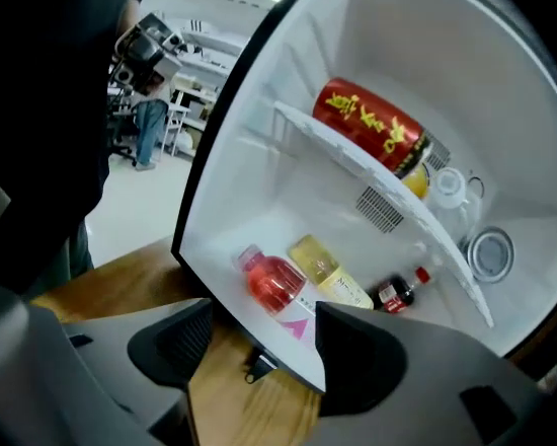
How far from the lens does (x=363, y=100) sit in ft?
0.376

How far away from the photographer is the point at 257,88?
4.23 inches

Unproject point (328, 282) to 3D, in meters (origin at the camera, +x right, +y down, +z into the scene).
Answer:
(0.086, 0.100, 0.246)

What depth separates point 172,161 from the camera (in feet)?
5.743

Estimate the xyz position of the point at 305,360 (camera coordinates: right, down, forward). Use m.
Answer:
(0.044, 0.197, 0.176)

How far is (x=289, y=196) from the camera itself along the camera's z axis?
1.046 ft

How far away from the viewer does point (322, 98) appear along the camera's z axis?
0.426 ft

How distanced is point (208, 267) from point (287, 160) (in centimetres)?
21.1

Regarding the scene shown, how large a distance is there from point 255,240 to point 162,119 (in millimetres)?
1737

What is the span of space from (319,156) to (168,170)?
2006mm

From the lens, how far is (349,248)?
0.301m

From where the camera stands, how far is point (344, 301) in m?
0.245

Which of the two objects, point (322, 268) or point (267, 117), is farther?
point (322, 268)

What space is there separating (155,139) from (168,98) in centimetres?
44.3

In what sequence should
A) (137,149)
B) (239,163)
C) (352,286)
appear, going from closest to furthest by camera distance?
(239,163) < (352,286) < (137,149)

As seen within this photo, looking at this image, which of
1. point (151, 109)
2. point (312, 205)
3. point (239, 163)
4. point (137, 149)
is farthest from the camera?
point (137, 149)

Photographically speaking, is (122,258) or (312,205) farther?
(312,205)

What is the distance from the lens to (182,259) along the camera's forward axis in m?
0.195

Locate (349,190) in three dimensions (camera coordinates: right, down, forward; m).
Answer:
(0.133, -0.061, 0.272)

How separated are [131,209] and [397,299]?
1.618 metres

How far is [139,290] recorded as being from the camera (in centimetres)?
16.1

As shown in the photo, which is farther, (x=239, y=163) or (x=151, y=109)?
(x=151, y=109)

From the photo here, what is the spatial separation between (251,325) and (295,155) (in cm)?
27.6
